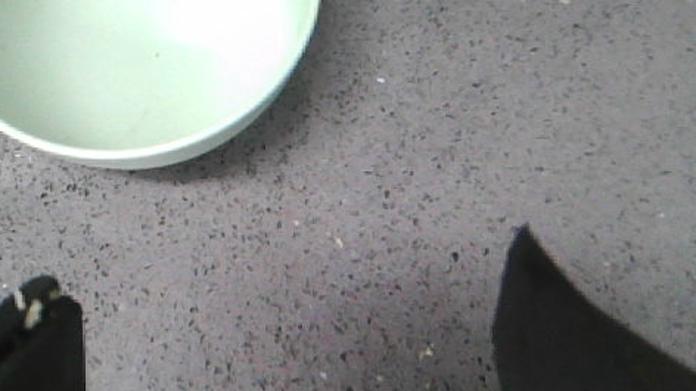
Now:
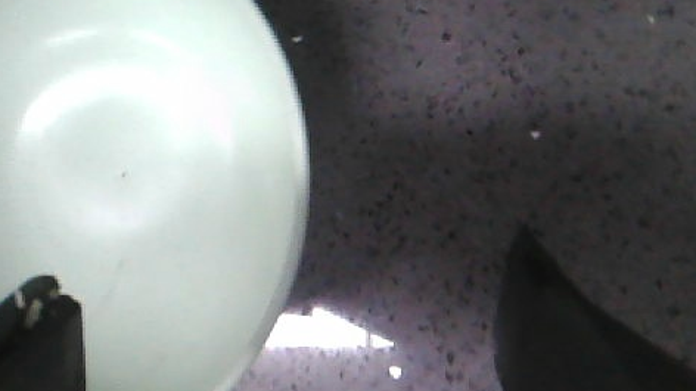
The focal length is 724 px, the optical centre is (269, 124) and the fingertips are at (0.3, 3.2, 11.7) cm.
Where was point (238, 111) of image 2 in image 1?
[263, 17]
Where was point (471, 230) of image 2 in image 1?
[405, 112]
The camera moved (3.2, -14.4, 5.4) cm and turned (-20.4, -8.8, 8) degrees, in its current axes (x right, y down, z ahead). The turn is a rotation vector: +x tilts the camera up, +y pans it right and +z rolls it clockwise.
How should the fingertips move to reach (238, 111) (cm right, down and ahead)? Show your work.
In image 1: (263, 17)
Lens distortion: small
Without the rotation = (263, 17) rotated by (20.4, 8.8, -8) degrees = (345, -283)
Shift in y = -283 - 111 = -394 px
Pixels from centre = -283 - 124 = -407 px
Depth = (focal length * move down - pixels from centre * move ahead) / shift = (724 * (-14.4) - (-407) * 5.4) / (-394) = (-10425.6 - (-2197.8)) / (-394) = -8227.8 / (-394) = 20.9 cm
Right of the camera = (x - centre x) * depth / focal length = (238 - 269) * 20.9 / 724 = -0.9 cm
Down from the camera = (y - centre y) * depth / focal length = (111 - 124) * 20.9 / 724 = -0.4 cm
From the fingertips = (right, down, depth) - fingertips = (-0.9, -0.4, 20.9) - (0.3, 3.2, 11.7) = (-1.2, -3.6, 9.2) cm
Would the fingertips close on that exact spot? no
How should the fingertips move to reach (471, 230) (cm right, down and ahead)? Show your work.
In image 1: (405, 112)
Lens distortion: small
Without the rotation = (405, 112) rotated by (20.4, 8.8, -8) degrees = (519, -196)
Shift in y = -196 - 230 = -426 px
Pixels from centre = -196 - 124 = -320 px
Depth = (focal length * move down - pixels from centre * move ahead) / shift = (724 * (-14.4) - (-320) * 5.4) / (-426) = (-10425.6 - (-1728)) / (-426) = -8697.6 / (-426) = 20.4 cm
Right of the camera = (x - centre x) * depth / focal length = (471 - 269) * 20.4 / 724 = 5.7 cm
Down from the camera = (y - centre y) * depth / focal length = (230 - 124) * 20.4 / 724 = 3.0 cm
From the fingertips = (right, down, depth) - fingertips = (5.7, 3.0, 20.4) - (0.3, 3.2, 11.7) = (5.4, -0.2, 8.7) cm
Would the fingertips close on that exact spot? no
